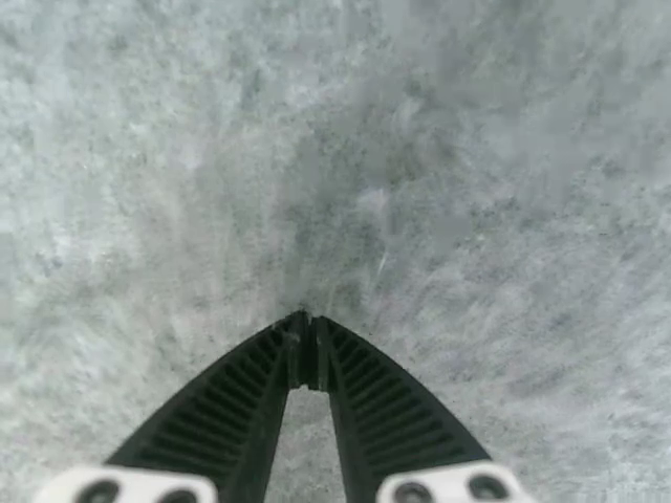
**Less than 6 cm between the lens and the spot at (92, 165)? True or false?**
False

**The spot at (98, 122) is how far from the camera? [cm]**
Approx. 12.0 cm

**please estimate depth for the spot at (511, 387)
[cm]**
Approx. 14.0 cm

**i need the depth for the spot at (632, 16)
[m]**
Approx. 0.117 m

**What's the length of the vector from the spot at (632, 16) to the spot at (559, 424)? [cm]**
Approx. 11.4 cm

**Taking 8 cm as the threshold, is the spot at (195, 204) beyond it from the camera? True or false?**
True

